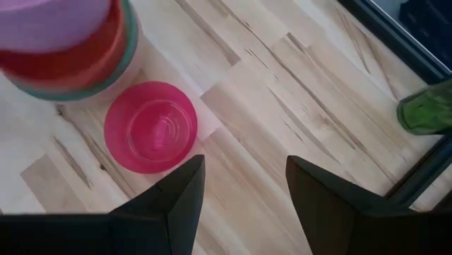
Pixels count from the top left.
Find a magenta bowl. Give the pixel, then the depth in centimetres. (150, 126), 33 centimeters
